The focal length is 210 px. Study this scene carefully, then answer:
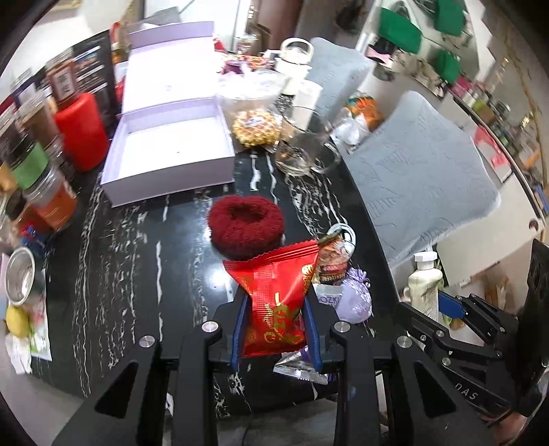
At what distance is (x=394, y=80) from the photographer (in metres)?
1.475

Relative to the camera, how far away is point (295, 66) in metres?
0.472

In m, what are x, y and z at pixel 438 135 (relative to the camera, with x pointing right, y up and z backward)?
(0.468, 0.273, -0.411)

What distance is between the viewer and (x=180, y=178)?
0.300 m

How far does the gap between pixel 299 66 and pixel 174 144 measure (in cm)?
42.7

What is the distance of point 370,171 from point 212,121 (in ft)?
1.584

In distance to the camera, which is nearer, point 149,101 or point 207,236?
point 207,236

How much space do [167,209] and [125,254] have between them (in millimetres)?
98

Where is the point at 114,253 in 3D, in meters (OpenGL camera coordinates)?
(-0.237, -0.032, -0.250)

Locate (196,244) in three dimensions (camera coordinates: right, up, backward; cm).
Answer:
(-10.8, -1.8, -28.6)

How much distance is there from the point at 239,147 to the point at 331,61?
25.13 inches

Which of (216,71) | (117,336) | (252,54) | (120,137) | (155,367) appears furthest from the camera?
(252,54)

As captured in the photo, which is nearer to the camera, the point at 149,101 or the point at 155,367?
the point at 155,367

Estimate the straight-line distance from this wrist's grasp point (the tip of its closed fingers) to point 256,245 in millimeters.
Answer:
135

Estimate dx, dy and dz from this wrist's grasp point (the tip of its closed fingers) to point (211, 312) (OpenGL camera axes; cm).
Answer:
(-7.8, -6.7, -11.5)

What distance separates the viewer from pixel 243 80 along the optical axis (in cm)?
36.8

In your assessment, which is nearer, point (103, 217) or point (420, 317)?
point (420, 317)

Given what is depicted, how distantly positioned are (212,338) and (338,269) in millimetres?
212

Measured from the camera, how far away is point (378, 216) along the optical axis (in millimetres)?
559

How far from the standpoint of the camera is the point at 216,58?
46.0cm

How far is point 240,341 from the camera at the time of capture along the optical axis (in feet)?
0.252

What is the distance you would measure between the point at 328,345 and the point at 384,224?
562mm

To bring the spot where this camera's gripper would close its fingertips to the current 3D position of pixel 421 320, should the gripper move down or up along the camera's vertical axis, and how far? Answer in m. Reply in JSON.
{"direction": "down", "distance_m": 0.030}

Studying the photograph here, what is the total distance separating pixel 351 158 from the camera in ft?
2.169

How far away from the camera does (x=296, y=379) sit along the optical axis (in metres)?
0.221

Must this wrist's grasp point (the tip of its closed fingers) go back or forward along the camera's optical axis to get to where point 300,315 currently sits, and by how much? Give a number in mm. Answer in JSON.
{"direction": "back", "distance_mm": 27}

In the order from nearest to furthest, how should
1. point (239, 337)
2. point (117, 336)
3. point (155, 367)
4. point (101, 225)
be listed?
point (155, 367)
point (239, 337)
point (117, 336)
point (101, 225)
